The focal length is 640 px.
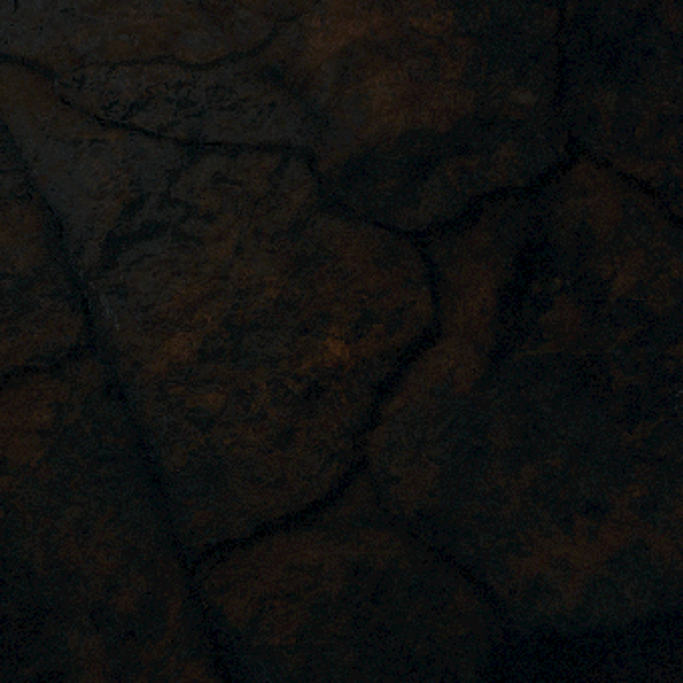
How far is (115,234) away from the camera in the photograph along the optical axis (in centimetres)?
360

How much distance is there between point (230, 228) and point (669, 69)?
292cm

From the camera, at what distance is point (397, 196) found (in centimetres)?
391

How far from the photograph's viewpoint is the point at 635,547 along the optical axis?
3424 mm

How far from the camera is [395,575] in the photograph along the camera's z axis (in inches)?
123

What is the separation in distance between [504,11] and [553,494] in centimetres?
287

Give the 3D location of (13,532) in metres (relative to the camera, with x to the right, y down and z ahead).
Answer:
(-1.67, 0.98, 3.13)

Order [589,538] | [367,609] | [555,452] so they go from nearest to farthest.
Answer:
1. [367,609]
2. [589,538]
3. [555,452]

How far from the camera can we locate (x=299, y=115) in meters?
3.76

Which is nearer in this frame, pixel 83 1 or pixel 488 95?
pixel 83 1

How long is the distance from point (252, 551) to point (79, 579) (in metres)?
0.89

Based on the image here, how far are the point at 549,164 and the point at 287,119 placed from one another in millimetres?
1567

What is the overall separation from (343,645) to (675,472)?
216 cm

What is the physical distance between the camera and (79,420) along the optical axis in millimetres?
3412

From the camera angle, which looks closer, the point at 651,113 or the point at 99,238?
the point at 99,238

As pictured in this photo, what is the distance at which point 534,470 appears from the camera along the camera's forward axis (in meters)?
3.66

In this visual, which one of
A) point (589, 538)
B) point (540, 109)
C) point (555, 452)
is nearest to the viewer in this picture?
point (589, 538)

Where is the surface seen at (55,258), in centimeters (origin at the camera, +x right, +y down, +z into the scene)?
(-157, -42, 362)

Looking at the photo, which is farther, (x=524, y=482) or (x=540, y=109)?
(x=540, y=109)

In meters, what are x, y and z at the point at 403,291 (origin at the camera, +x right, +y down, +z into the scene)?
(0.34, -0.25, 3.60)

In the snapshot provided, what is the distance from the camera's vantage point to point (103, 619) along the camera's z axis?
119 inches

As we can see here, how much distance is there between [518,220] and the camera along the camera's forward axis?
407cm

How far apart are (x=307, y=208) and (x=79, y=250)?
1.27 metres
